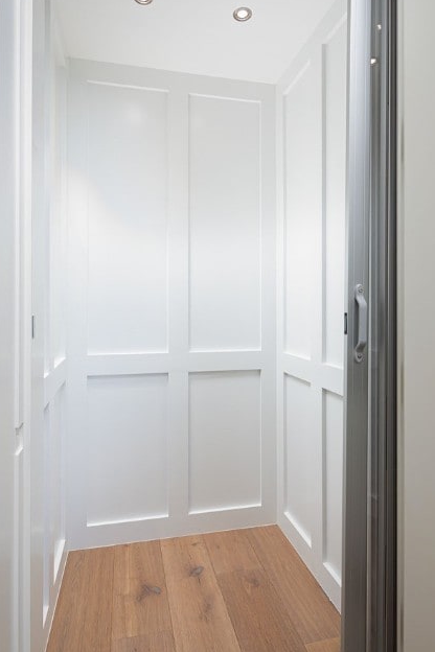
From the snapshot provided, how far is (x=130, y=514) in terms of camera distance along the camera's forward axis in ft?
6.76

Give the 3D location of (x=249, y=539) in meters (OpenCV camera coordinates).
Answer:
(0.16, 1.05, 2.08)

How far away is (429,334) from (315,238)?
0.95 m

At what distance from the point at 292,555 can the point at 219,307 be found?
3.99 feet

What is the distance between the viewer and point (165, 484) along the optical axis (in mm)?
2094

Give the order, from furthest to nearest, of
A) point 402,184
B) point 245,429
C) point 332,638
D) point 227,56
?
point 245,429
point 227,56
point 332,638
point 402,184

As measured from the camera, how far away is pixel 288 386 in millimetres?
2076

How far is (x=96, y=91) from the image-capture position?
1894 mm

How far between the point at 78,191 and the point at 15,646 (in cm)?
167

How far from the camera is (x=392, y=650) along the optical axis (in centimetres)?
109

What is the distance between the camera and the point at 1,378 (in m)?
0.70

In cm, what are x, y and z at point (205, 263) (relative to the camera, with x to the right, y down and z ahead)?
(-6, -32, 209)

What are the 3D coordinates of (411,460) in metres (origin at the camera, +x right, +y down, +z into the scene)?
(0.45, 0.31, 0.96)

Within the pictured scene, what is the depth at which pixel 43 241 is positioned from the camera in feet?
3.96

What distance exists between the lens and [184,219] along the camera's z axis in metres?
2.03

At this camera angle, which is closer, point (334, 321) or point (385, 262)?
point (385, 262)

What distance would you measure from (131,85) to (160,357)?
1.35 metres

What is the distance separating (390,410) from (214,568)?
125 centimetres

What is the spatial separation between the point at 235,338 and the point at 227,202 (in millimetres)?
711

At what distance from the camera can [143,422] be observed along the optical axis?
2062mm

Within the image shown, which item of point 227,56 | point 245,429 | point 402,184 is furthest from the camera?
point 245,429

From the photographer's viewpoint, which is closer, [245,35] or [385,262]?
[385,262]
